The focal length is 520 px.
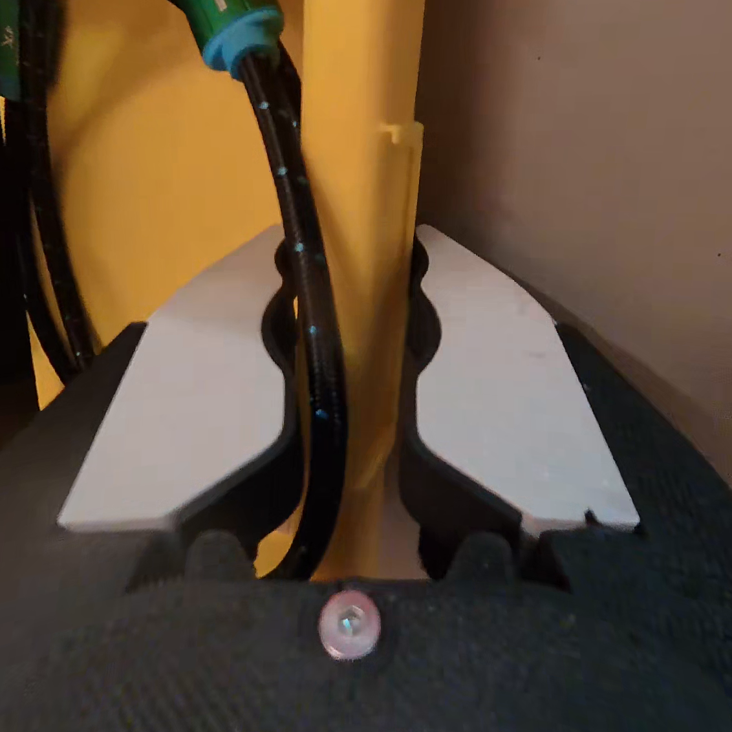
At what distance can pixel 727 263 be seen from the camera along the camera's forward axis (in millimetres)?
121

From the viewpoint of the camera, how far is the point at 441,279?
105mm

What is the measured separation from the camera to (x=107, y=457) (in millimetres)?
72

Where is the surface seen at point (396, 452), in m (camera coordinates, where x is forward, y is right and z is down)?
(0.172, 0.009, 0.025)

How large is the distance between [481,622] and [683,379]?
107mm

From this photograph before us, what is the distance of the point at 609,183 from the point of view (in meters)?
0.12

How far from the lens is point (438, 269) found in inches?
4.23

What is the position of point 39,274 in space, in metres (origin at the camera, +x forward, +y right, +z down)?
(0.193, -0.125, -0.037)

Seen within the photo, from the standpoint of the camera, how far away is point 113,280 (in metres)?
0.19

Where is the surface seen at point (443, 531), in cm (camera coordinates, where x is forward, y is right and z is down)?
(8.0, 1.1, 2.2)

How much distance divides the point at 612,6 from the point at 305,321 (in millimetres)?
98

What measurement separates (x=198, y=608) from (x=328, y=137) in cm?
7.4

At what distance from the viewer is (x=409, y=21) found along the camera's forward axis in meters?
0.09

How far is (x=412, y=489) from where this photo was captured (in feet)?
0.27

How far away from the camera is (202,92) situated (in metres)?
0.14
